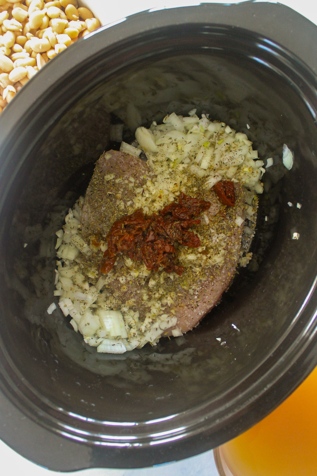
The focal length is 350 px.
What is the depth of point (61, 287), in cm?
27.1
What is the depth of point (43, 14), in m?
0.324
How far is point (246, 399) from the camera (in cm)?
21.1
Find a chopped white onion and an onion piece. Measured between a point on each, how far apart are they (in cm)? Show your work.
Chopped white onion: pixel (112, 323), depth ≈ 26.7 cm
Onion piece: pixel (111, 347), depth ≈ 26.6 cm
Gap across the image ≈ 1.8 cm
Depth gap = 26.7 - 26.6 = 0.1 cm
Straight-line distance = √(gap across the image² + depth gap²) = √(1.8² + 0.1²) = 1.8 cm
